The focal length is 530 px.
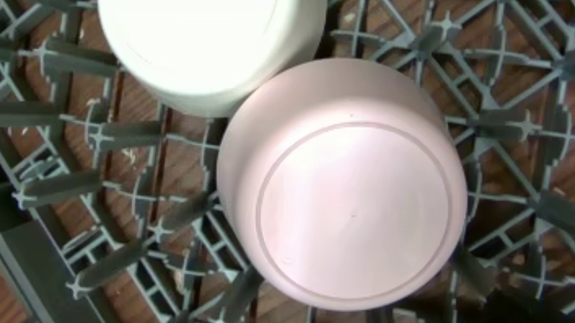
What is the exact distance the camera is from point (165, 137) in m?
0.335

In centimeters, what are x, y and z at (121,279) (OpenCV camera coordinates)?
(-11.1, 7.9, 34.8)

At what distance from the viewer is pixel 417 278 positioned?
0.234 metres

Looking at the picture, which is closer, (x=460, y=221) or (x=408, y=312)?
(x=460, y=221)

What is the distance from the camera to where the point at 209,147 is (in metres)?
0.325

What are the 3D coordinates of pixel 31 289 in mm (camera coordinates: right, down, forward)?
(-147, 74, 294)

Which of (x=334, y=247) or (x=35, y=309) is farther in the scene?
(x=35, y=309)

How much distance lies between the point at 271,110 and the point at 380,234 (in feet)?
0.228

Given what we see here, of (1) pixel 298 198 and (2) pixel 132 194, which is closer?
(1) pixel 298 198

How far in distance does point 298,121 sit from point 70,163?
189mm

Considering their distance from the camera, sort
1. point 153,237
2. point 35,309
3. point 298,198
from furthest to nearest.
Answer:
1. point 153,237
2. point 35,309
3. point 298,198

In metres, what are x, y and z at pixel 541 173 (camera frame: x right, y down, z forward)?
(0.136, 0.006, 0.305)

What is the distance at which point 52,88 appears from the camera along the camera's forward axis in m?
0.332

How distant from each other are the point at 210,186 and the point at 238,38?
122 millimetres

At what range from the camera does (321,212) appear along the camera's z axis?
226mm

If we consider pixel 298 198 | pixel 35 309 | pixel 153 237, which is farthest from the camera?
pixel 153 237

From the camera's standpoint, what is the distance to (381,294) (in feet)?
0.775

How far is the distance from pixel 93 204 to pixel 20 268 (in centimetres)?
5.9

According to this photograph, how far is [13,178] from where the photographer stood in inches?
13.10

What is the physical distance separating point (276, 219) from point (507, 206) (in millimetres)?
149

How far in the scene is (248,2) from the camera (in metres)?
0.229

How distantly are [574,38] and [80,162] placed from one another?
0.989 feet

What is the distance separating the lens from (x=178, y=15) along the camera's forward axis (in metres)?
0.234
